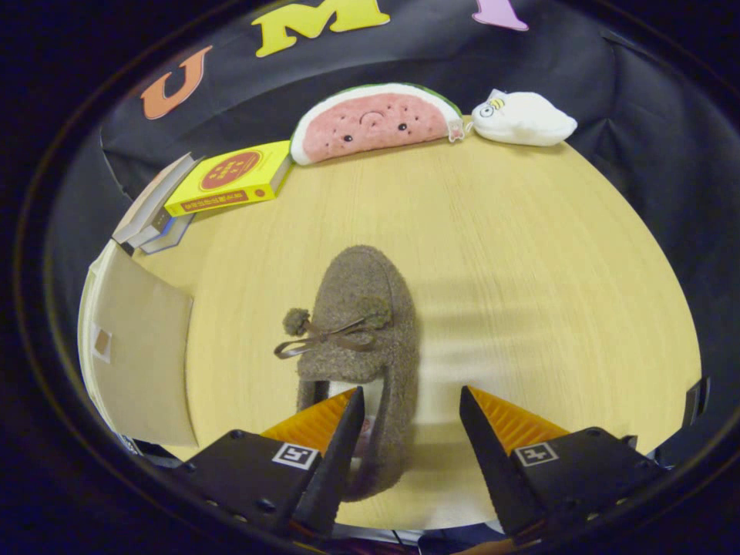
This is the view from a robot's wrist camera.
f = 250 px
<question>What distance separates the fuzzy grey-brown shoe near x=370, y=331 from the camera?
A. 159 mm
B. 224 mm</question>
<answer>A.</answer>
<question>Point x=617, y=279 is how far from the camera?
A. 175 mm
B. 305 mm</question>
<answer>A.</answer>
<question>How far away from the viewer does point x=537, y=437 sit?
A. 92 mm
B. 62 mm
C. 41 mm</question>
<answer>B.</answer>
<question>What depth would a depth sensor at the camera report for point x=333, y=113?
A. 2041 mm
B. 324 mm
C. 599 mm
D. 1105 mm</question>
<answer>B.</answer>
